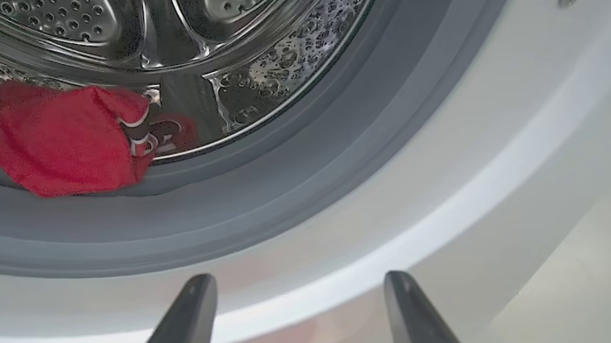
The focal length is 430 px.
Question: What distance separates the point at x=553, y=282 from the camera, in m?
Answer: About 0.582 m from the camera.

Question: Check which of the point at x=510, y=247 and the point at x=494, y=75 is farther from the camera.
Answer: Probably the point at x=510, y=247.

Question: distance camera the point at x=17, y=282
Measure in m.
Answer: I'd estimate 0.205 m.

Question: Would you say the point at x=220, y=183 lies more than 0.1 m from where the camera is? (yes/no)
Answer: yes

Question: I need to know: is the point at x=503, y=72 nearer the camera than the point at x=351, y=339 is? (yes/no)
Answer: yes

